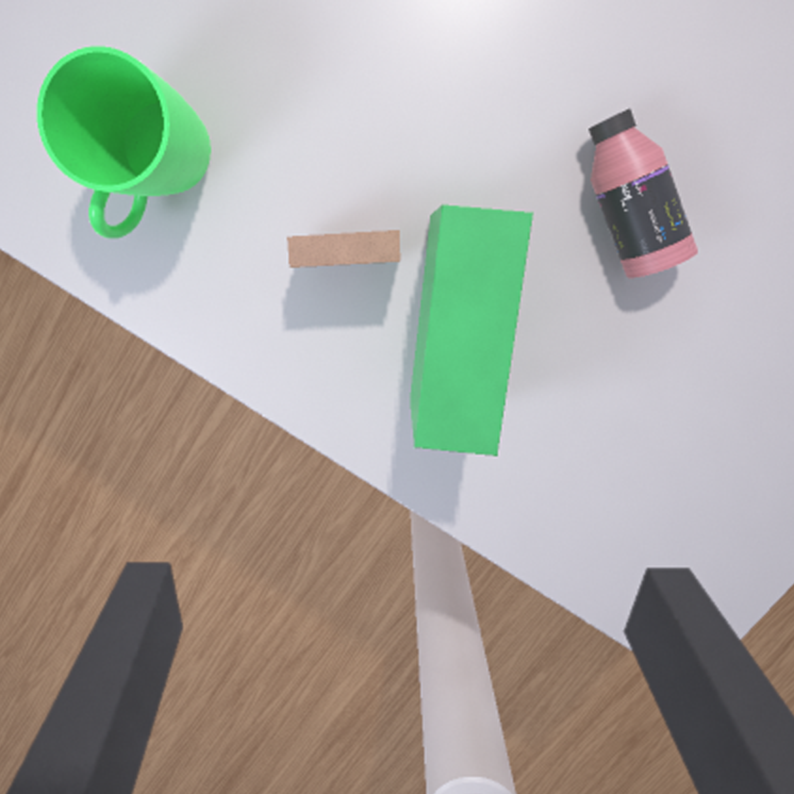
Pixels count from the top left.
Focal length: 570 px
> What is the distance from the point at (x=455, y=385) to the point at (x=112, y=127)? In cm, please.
33
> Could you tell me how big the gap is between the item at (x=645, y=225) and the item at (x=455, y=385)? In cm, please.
7
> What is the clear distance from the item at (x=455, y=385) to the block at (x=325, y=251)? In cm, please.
2
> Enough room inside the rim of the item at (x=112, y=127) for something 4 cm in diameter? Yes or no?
yes
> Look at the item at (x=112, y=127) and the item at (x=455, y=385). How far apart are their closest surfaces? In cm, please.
18
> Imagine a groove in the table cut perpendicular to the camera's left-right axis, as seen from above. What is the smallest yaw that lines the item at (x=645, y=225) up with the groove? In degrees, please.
23
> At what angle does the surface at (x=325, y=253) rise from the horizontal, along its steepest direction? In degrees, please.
0
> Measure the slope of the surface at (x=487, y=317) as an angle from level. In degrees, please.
0
